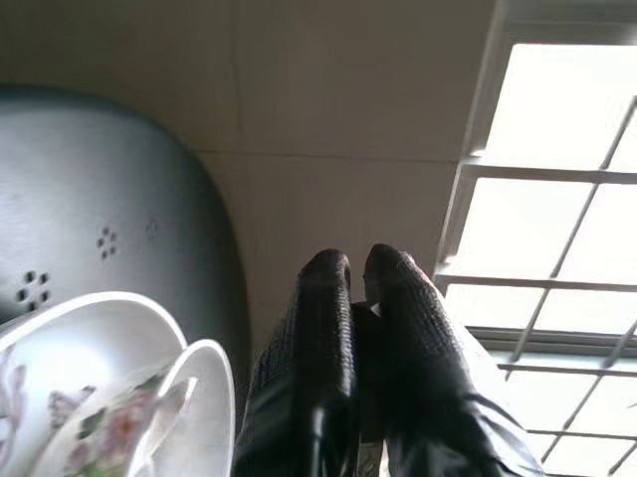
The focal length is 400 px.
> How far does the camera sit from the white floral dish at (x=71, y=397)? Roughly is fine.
9 inches
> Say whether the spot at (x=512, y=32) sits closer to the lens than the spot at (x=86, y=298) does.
Nope
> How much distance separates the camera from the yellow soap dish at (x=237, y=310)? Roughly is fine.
Not visible
